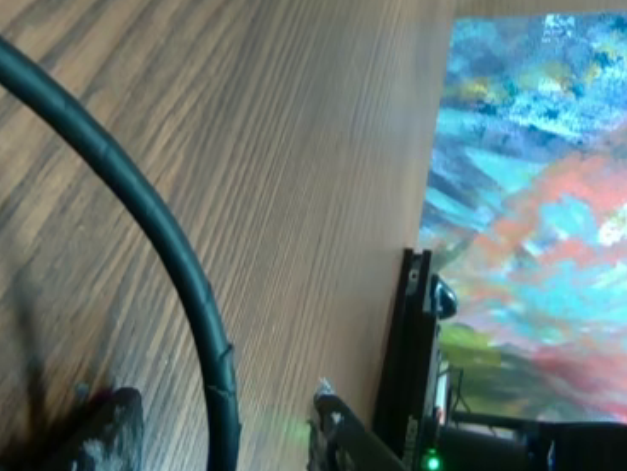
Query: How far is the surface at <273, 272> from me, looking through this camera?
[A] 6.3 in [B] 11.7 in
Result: A
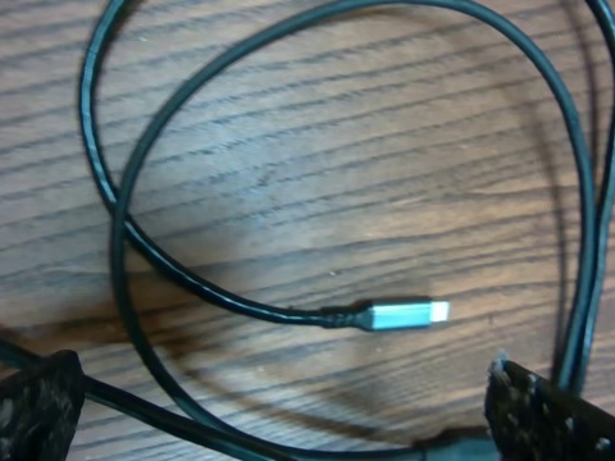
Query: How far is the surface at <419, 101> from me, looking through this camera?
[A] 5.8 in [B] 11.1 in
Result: A
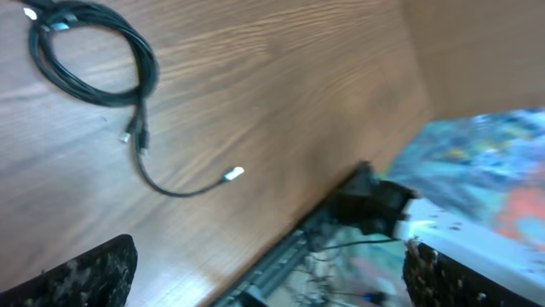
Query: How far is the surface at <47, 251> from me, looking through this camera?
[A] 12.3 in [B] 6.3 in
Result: A
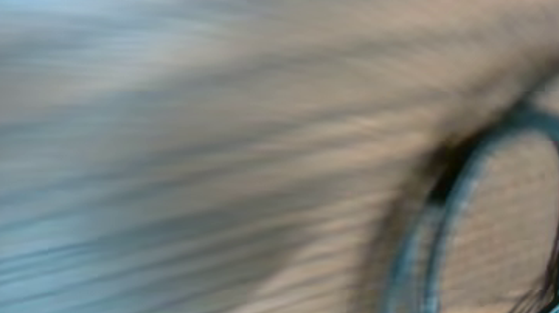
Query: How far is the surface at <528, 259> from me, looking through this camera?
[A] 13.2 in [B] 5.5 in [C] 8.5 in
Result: C
